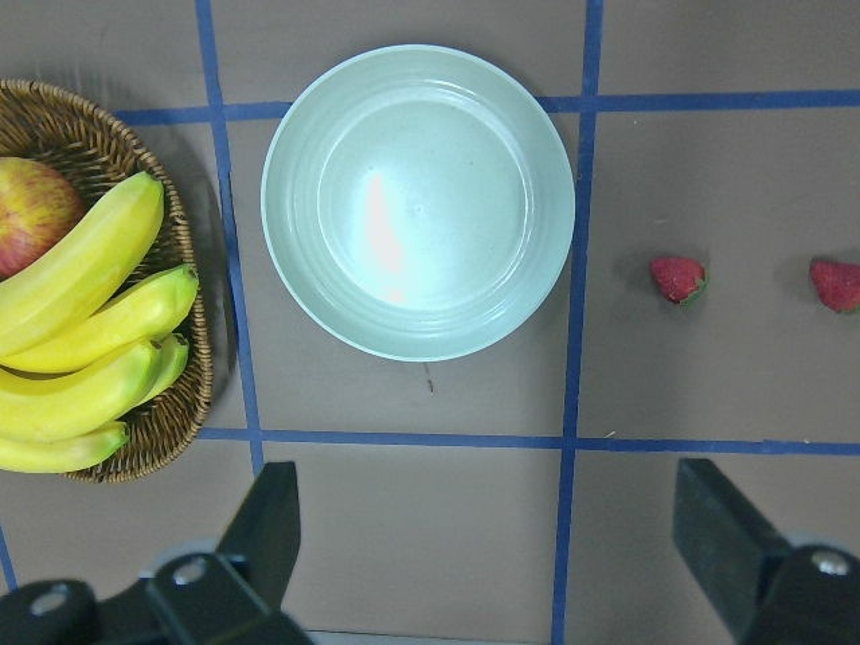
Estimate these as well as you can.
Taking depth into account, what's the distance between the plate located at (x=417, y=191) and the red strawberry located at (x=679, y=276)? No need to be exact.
17 cm
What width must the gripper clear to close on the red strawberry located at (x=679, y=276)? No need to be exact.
3 cm
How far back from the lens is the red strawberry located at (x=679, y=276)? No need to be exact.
39 cm
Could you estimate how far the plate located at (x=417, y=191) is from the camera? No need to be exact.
41 cm
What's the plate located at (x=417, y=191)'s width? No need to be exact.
20 cm
